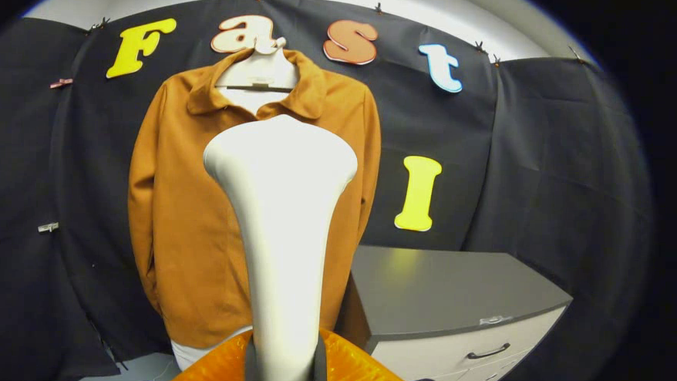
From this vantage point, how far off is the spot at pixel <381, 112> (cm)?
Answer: 88.6 cm
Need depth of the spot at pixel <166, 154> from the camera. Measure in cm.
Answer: 35.6 cm
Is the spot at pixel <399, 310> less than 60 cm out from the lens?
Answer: Yep
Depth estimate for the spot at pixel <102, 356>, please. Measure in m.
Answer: 0.558 m
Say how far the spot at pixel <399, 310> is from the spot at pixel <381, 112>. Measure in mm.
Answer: 776 mm
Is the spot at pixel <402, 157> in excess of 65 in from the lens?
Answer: Nope
